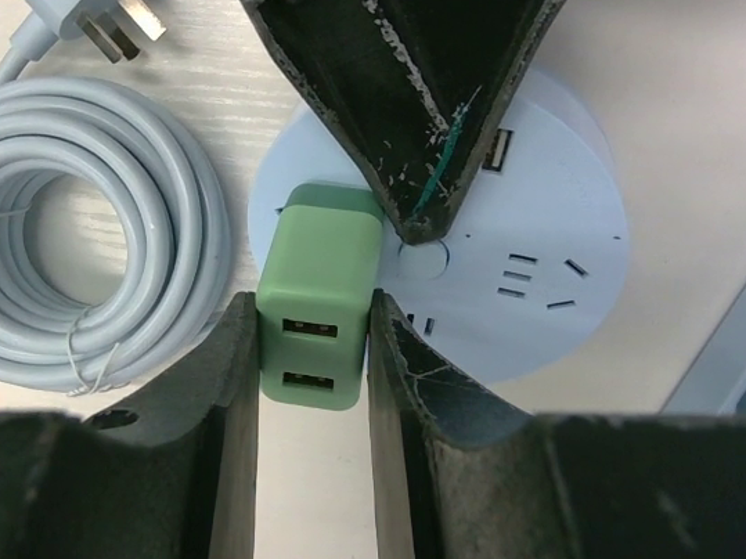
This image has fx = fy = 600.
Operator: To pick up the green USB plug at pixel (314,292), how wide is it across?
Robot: About 2.4 cm
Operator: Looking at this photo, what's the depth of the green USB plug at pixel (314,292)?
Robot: About 13.0 cm
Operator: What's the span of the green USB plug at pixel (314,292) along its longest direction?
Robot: About 5.6 cm
